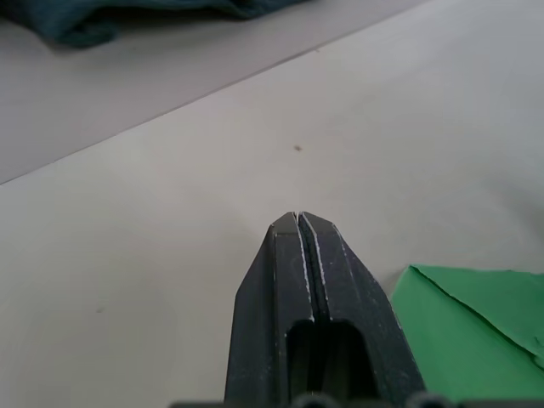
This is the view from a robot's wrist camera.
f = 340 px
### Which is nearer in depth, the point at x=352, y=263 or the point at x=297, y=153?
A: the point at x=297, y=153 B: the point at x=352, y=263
B: the point at x=352, y=263

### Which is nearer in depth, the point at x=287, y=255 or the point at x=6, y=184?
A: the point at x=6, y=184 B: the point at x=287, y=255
B: the point at x=287, y=255

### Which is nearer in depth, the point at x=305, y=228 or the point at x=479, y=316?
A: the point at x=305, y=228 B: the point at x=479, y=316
A: the point at x=305, y=228

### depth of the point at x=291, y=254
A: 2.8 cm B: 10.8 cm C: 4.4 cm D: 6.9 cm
D: 6.9 cm

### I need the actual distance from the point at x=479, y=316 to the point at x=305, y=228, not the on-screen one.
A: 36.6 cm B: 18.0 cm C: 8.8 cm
C: 8.8 cm

